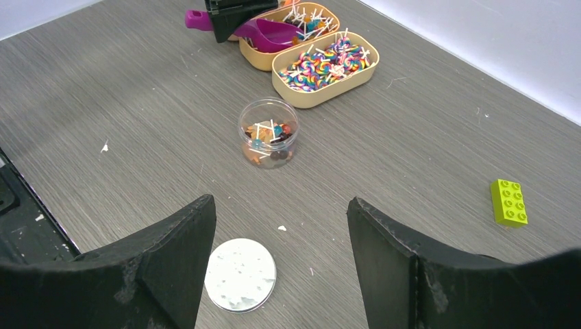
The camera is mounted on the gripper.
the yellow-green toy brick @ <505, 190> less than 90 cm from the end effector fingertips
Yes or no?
yes
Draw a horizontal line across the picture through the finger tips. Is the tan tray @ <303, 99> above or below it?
above
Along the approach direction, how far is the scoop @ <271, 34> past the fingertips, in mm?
about 428 mm
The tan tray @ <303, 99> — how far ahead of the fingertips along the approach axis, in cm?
about 29.9 cm
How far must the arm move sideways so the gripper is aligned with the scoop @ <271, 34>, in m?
left 0.022 m
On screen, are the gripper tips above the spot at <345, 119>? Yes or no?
no
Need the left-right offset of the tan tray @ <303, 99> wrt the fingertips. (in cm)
right 3.1 cm
